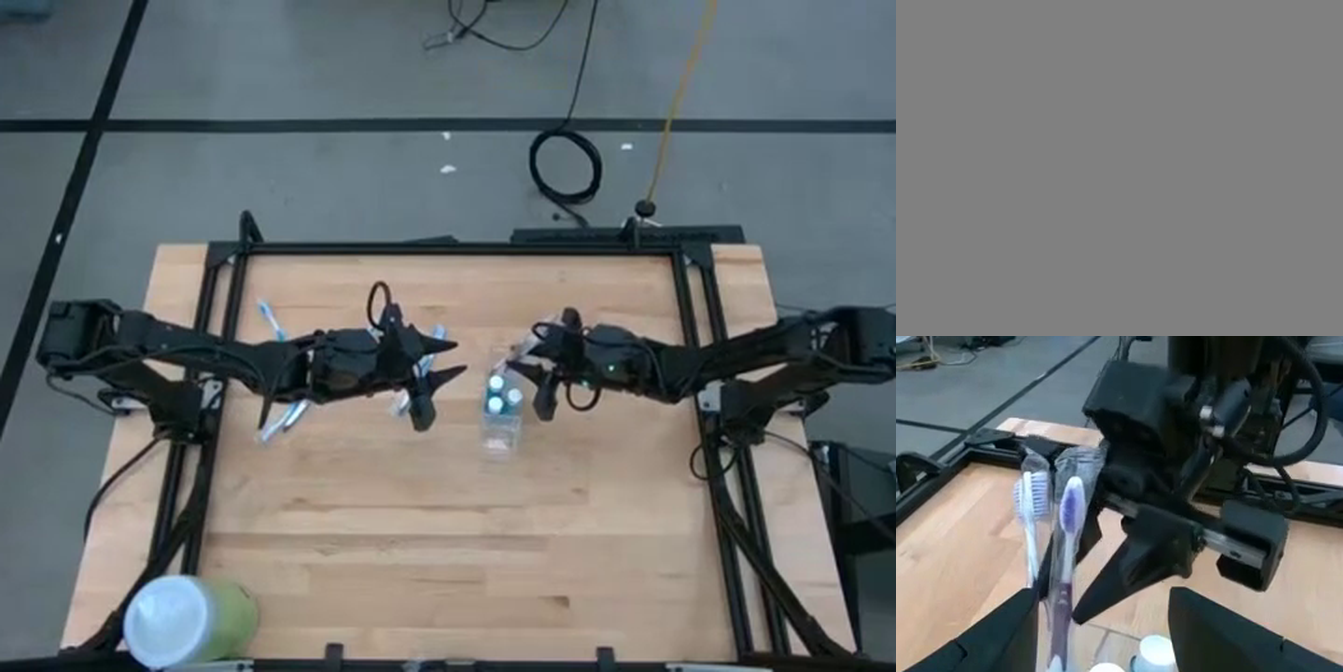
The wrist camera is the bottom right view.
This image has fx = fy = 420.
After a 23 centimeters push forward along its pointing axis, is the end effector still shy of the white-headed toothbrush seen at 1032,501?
no
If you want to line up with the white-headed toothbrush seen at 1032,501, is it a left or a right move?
left
